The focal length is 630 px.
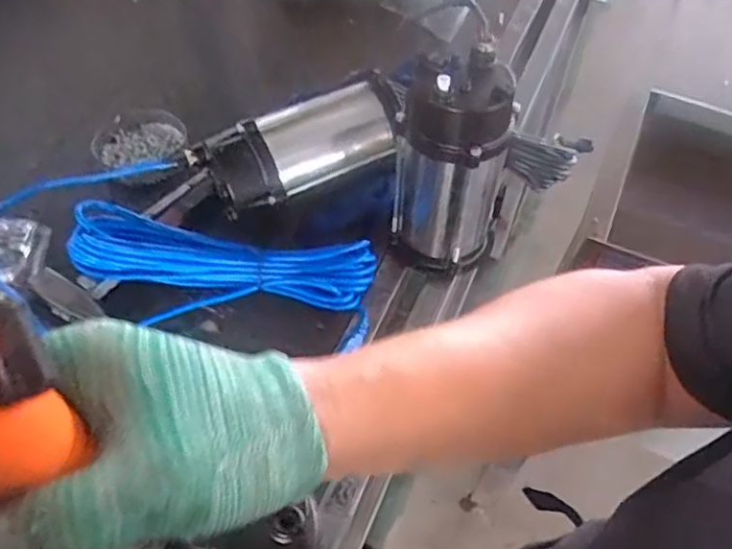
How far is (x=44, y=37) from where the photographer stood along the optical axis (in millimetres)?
1178

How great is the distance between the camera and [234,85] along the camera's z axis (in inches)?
45.33

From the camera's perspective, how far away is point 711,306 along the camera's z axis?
324 millimetres

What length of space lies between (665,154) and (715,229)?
19.2 cm

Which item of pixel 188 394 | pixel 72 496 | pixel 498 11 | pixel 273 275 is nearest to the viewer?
pixel 72 496

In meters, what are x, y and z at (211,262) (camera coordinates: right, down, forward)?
(-0.190, -0.013, 0.795)

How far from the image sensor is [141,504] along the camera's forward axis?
196 mm

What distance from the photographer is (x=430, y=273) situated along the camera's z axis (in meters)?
0.836

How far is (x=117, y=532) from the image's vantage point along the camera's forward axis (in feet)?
0.633

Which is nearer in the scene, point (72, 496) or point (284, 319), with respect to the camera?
point (72, 496)

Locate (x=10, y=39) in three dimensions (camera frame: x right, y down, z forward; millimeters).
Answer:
(-621, -407, 1162)

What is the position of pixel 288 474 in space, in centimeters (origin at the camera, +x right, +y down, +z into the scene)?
(-2.8, 7.4, 23.0)

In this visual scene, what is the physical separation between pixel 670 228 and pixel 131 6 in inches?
43.39

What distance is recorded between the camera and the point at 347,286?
0.790m

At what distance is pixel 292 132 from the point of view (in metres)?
0.847

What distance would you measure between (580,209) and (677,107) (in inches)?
25.42

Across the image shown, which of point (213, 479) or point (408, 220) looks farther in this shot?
point (408, 220)

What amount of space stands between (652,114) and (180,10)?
881 millimetres

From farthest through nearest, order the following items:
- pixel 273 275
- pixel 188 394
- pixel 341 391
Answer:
pixel 273 275 → pixel 341 391 → pixel 188 394

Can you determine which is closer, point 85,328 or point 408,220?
point 85,328

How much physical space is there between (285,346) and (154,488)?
60.5 centimetres

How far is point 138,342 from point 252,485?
0.065 metres

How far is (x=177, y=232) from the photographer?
2.658 ft
